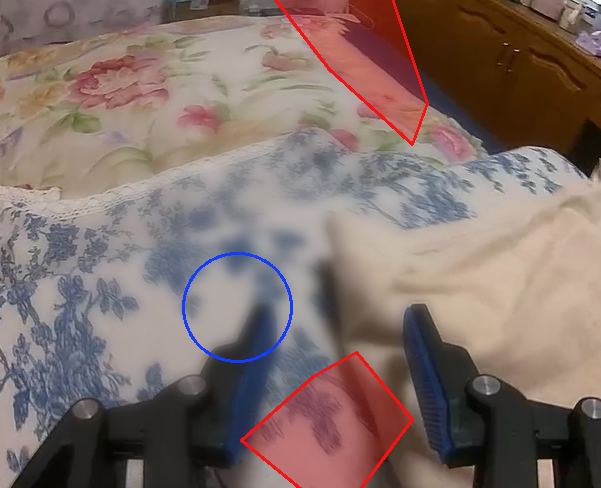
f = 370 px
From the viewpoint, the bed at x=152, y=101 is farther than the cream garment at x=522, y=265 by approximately 56.7 cm.
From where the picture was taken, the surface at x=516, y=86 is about 109.9 cm away.
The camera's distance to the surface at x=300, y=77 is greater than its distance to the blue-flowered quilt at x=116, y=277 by 68.7 cm.
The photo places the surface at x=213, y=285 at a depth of 17.3 cm.
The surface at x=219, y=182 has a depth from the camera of 56.3 cm.
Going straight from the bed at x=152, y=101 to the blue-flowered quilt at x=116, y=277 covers 68.4 cm.
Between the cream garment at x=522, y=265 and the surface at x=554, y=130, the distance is 121.9 cm.
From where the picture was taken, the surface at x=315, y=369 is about 15.5 cm away.
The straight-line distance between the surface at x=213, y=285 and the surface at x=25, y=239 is 38.3 cm.
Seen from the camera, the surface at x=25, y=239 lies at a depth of 38.6 cm.
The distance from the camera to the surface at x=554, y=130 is 102.4 cm.
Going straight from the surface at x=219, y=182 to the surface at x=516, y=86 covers 115.5 cm.
